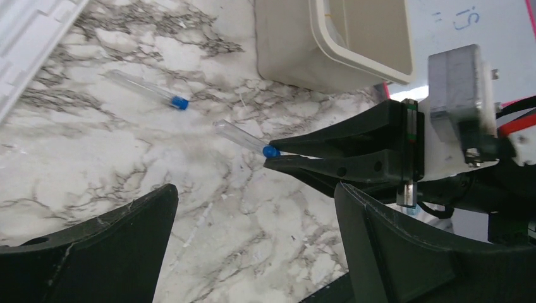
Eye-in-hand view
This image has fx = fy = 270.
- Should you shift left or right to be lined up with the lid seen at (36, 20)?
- Left
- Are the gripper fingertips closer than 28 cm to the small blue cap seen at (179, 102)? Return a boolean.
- True
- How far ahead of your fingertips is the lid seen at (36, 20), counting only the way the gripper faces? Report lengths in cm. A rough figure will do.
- ~17 cm
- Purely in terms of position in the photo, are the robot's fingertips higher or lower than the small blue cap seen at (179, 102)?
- Lower
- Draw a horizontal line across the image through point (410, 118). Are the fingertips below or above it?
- Below
